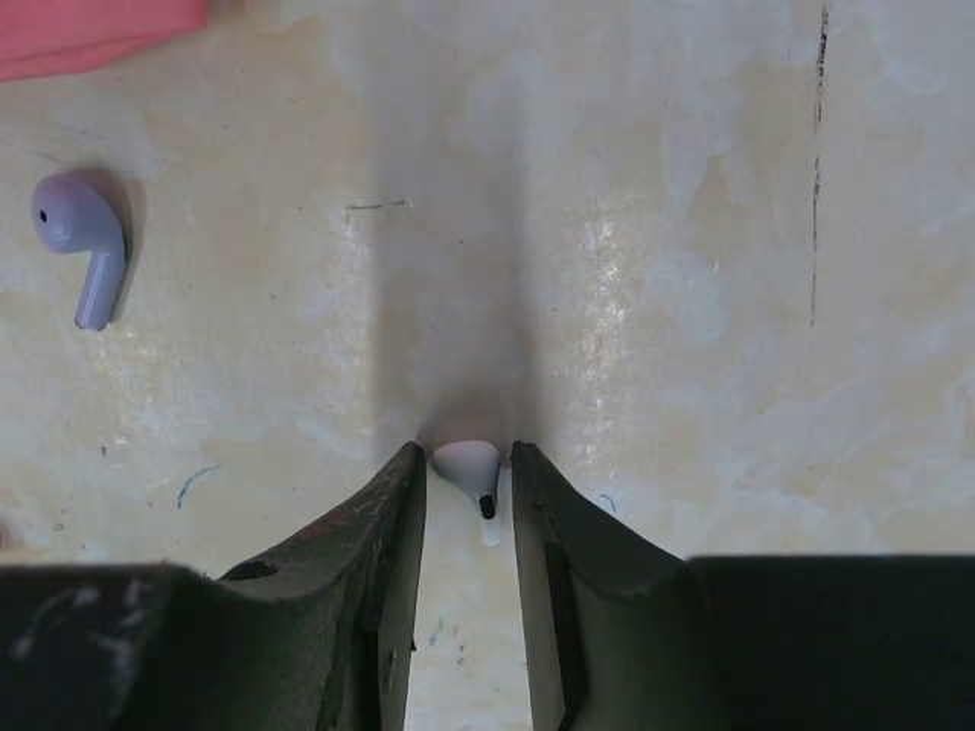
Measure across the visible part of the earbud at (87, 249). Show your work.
Real size: about 2.8 cm
Edge pixels: (56, 177), (112, 307)
Size in pixels = sqrt((112 - 56)^2 + (307 - 177)^2) = 142 px
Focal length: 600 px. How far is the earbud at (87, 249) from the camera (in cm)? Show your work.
Depth = focal length * real size / size in pixels = 600 * 2.8 / 142 = 11.8 cm
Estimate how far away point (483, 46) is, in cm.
11.7
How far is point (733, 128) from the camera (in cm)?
12.4
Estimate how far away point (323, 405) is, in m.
0.145
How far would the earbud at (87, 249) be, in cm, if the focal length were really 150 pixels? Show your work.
Depth = focal length * real size / size in pixels = 150 * 2.8 / 142 = 3.0 cm
